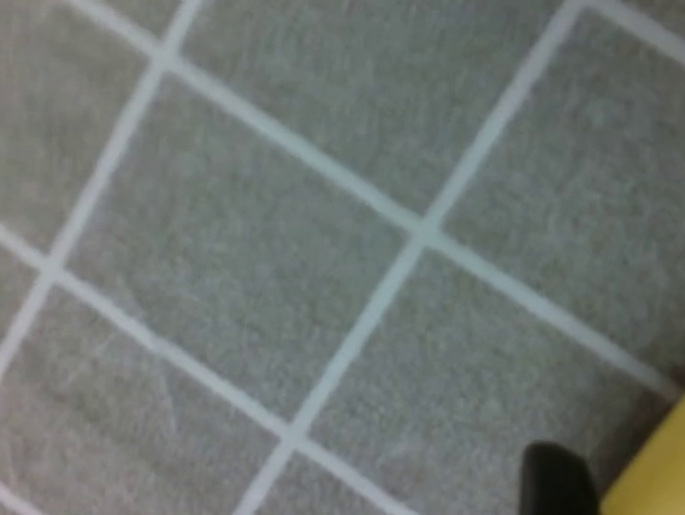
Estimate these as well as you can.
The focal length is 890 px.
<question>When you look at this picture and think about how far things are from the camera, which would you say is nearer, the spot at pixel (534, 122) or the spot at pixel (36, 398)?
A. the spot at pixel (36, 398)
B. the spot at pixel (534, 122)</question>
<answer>B. the spot at pixel (534, 122)</answer>
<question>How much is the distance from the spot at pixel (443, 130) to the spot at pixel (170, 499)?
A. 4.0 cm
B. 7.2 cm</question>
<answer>B. 7.2 cm</answer>
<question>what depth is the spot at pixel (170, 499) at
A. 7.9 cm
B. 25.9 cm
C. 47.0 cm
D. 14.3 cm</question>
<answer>D. 14.3 cm</answer>
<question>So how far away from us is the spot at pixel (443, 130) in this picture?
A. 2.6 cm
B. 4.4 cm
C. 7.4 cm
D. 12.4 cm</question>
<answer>D. 12.4 cm</answer>
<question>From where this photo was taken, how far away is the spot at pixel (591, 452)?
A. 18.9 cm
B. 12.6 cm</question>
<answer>B. 12.6 cm</answer>
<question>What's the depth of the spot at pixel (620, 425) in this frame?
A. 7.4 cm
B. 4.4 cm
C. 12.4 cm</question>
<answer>C. 12.4 cm</answer>
